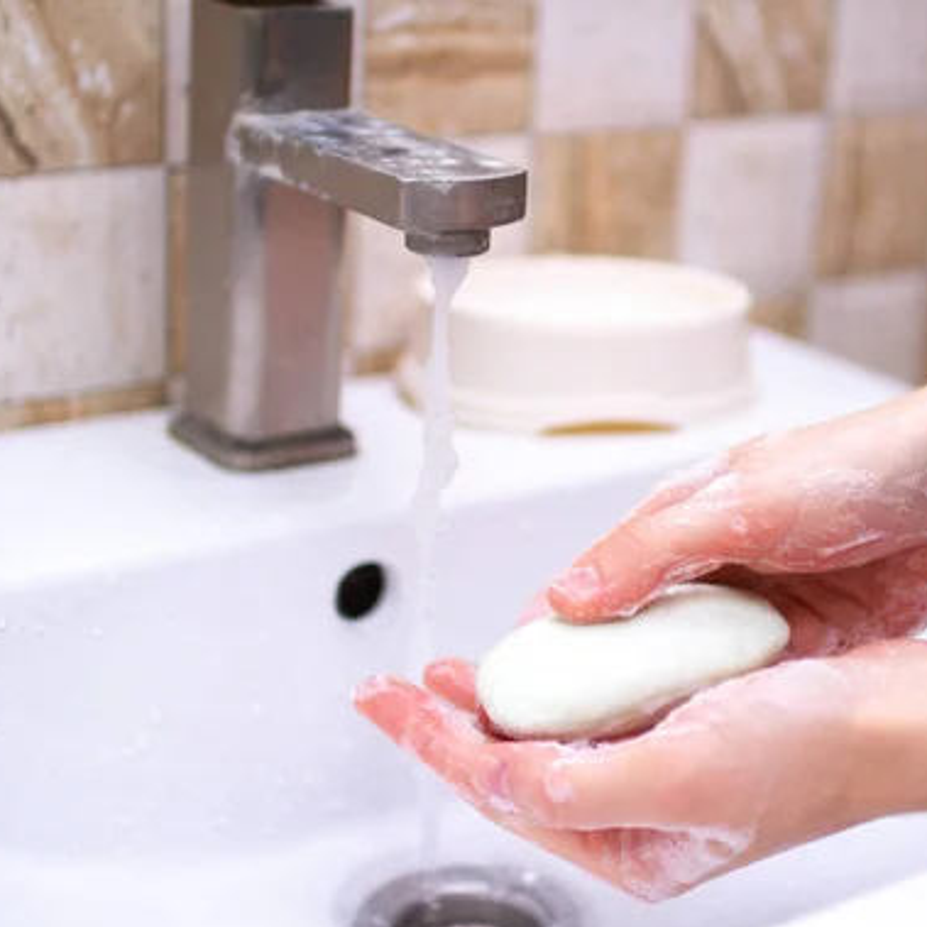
### What's the span of the white soap dish near 590,343 along its longest direction in cm? A rough figure will do. Just the number.
12

### Please estimate how far the white soap dish near 590,343 lies from the faucet spout near 385,174. In cm, please. A rough figure will do. Just the number.
18

### Which is nearest the camera out of the white soap dish near 590,343 and the faucet spout near 385,174?
faucet spout

